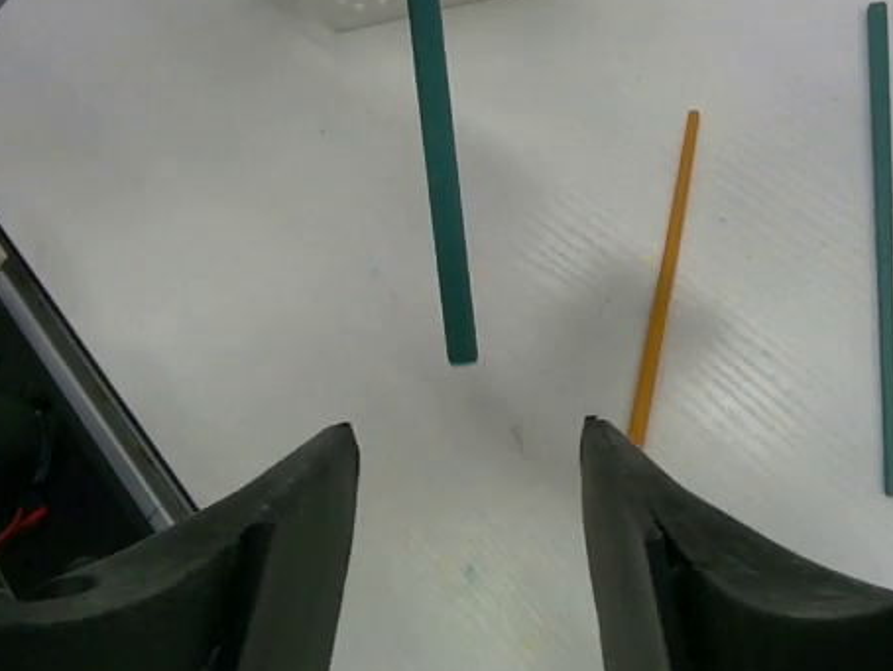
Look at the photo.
<question>If a sheet slid horizontally across the camera's lens and covered the teal stick at (x=878, y=14) before the orange stick at (x=652, y=359), which side did it come in from, right or left?</question>
<answer>right</answer>
<question>Moving from the teal stick at (x=878, y=14) to the orange stick at (x=652, y=359), does the horizontal pixel coordinate increase?</question>
<answer>no</answer>
